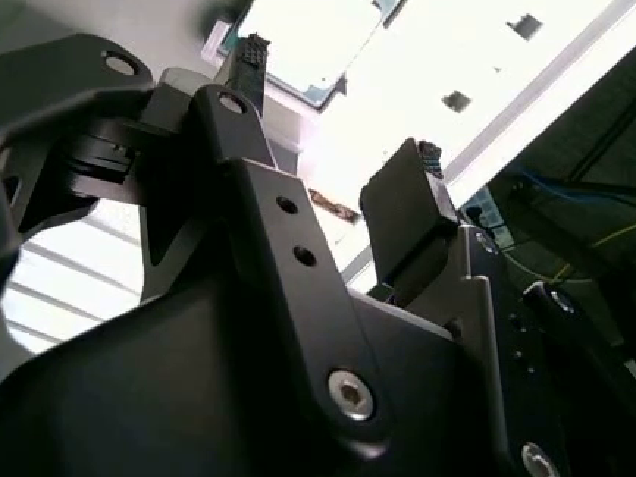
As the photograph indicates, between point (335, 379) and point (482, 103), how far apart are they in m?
0.216

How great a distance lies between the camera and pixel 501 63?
9.74 inches

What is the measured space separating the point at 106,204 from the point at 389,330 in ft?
0.789

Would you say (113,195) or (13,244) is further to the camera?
(113,195)

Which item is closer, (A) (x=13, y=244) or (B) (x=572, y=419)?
(A) (x=13, y=244)

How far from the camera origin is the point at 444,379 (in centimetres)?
9.2

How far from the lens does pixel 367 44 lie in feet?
0.753

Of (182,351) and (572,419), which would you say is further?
(572,419)

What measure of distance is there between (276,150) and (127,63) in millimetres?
156

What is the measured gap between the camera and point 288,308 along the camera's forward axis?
74mm

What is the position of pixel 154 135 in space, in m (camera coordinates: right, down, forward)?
(-0.030, -0.019, 0.107)

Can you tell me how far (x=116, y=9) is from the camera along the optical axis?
22.4 cm

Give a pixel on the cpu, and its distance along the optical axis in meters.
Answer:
[318,16], 0.217 meters

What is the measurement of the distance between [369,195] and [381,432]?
10.8cm

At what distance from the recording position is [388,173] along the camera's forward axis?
0.165m

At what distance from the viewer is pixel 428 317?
11.8 cm

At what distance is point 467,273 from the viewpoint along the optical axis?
0.115 meters

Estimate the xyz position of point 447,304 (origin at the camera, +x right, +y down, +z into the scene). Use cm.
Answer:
(2.5, 1.3, 11.5)
